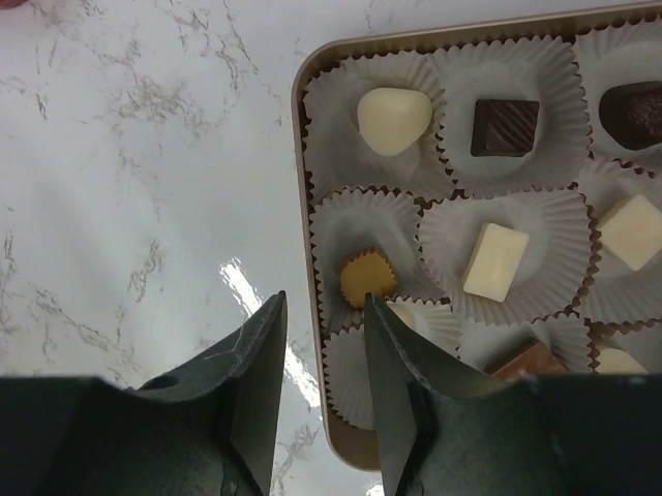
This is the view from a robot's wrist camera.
Q1. I need the actual distance from the surface at <74, 28> to the surface at <614, 290>, not the on-screen one.
[1] 61 cm [2] 43 cm [3] 21 cm [4] 30 cm
A1. [4]

Q2. Range to the surface at <239, 333>?
[1] 21 cm [2] 40 cm [3] 11 cm
A2. [3]

Q3. how far away is the surface at <74, 28> from the camera in this shot
[1] 43 cm [2] 21 cm
A3. [2]

Q4. At what distance from the camera does the surface at <614, 290> appear?
[1] 37 cm [2] 19 cm
A4. [2]

Q5. What's the depth of the surface at <169, 55> in this frame?
[1] 21 cm [2] 7 cm [3] 12 cm
A5. [1]

